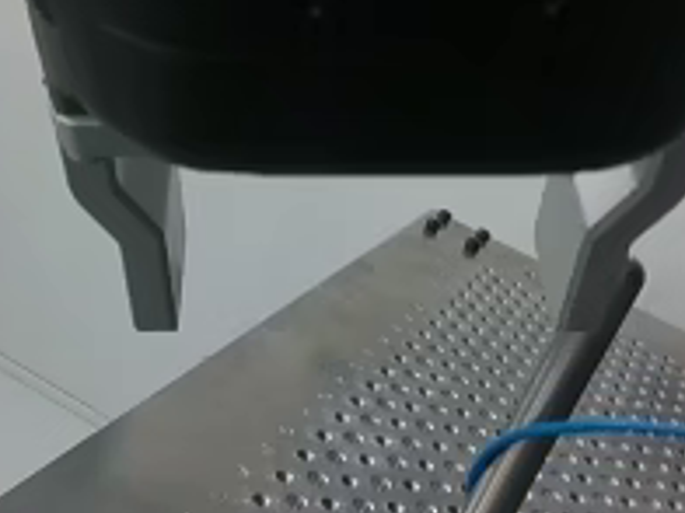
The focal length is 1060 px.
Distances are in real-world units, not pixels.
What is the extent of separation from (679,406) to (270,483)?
0.296 metres

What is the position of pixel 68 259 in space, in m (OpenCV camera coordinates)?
(-0.381, 0.005, 1.459)

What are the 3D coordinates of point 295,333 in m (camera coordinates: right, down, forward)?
(-0.022, 0.037, 0.503)

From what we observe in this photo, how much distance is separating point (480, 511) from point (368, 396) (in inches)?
8.44

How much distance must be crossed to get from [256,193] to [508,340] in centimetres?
76.7

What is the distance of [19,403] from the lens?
1.493m

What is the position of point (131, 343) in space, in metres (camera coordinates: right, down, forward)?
(-0.292, 0.121, 1.452)

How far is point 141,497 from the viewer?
353 millimetres

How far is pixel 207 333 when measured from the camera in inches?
55.32

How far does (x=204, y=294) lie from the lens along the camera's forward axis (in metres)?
1.391

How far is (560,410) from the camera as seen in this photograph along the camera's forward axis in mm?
248

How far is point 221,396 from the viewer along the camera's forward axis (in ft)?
1.409

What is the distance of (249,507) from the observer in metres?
0.370

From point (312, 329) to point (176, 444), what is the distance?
0.457 feet

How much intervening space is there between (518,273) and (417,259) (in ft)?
0.278

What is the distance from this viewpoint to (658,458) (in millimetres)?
528

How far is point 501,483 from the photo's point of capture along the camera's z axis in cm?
25.8

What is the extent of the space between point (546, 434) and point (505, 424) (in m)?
0.261
